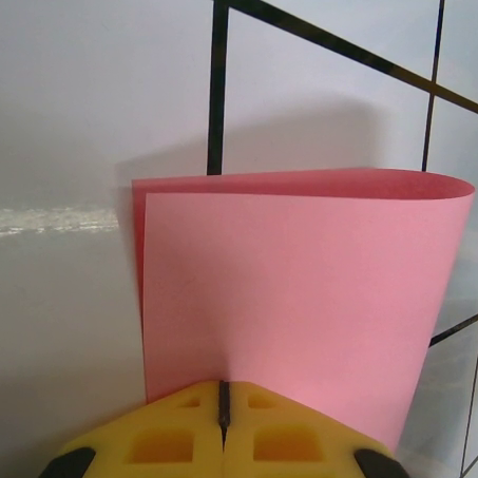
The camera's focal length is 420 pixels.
For the fingertips to be even with the sheet seen at [305, 299], the arm must advance 8 mm.
To face the sheet seen at [305, 299] head-on, the hand should translate 18 mm to the right and 22 mm up.
